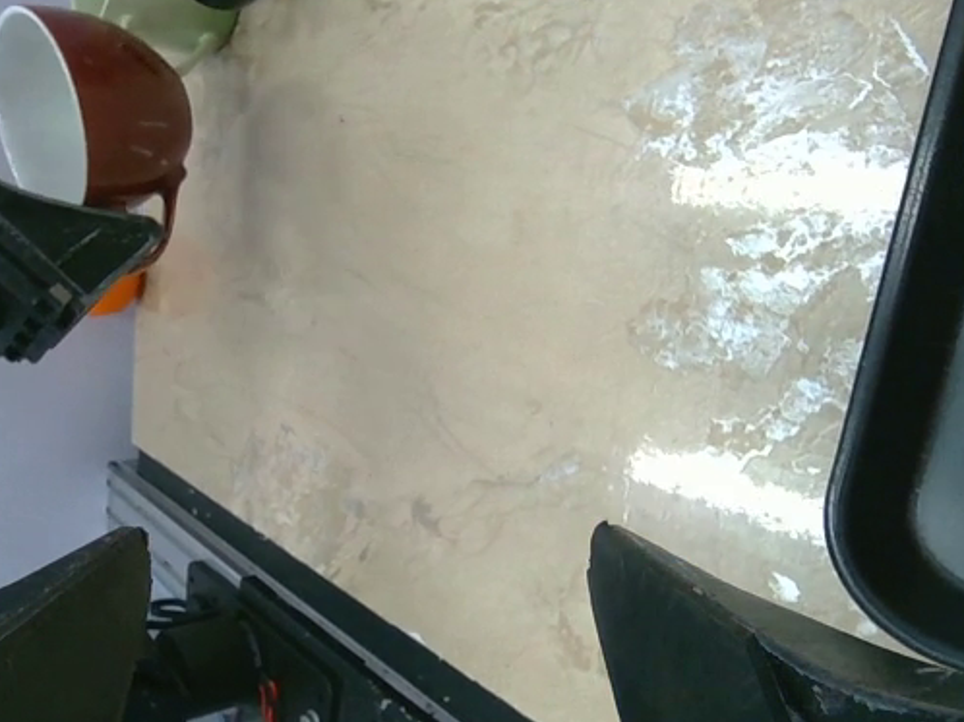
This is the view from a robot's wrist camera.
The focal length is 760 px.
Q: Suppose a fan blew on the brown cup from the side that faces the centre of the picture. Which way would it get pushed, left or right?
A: Left.
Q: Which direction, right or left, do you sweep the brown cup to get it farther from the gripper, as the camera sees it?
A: Left.
